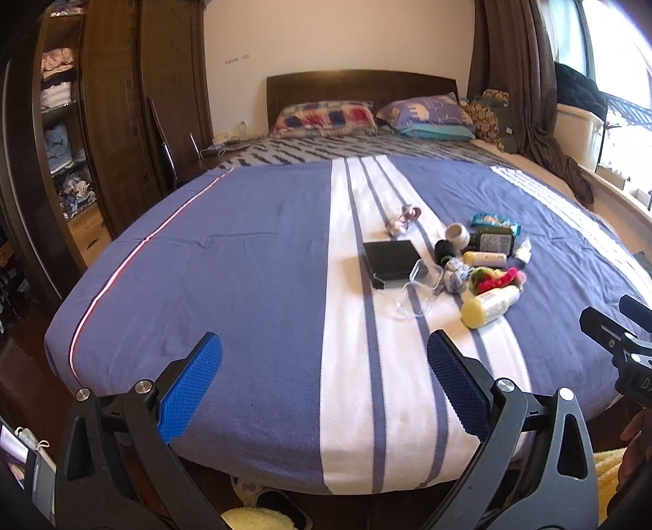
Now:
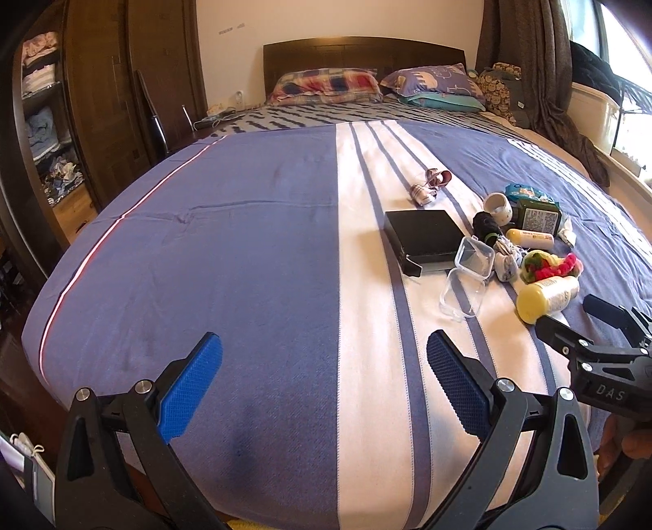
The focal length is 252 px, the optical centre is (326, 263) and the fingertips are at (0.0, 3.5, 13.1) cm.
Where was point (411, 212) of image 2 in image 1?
[383, 242]
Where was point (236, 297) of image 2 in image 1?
[249, 307]
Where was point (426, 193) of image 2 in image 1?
[398, 226]
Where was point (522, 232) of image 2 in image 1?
[476, 253]
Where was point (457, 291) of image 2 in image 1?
[412, 298]
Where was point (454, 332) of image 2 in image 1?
[406, 327]
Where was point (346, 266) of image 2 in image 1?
[331, 285]
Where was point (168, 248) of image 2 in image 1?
[192, 268]
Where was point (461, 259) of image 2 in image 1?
[415, 276]
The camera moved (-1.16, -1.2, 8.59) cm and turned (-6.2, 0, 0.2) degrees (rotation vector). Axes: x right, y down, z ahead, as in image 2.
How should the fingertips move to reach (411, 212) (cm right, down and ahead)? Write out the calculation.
Match in image 1: (383, 242)
Lens distortion: too large to triangulate
Depth by eye ≈ 24.5 cm
Right of the camera ≈ 8.7 cm
Down from the camera ≈ -5.2 cm
Offset = (right, down, depth) - fingertips = (8.7, -5.2, 24.5) - (0.0, 3.5, 13.1) = (8.7, -8.7, 11.4) cm
Would the fingertips close on that exact spot? no
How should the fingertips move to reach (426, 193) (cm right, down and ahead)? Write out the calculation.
Match in image 1: (398, 226)
Lens distortion: too large to triangulate
Depth by eye ≈ 28.3 cm
Right of the camera ≈ 12.2 cm
Down from the camera ≈ -8.5 cm
Offset = (right, down, depth) - fingertips = (12.2, -8.5, 28.3) - (0.0, 3.5, 13.1) = (12.2, -12.0, 15.2) cm
Would the fingertips close on that exact spot? no
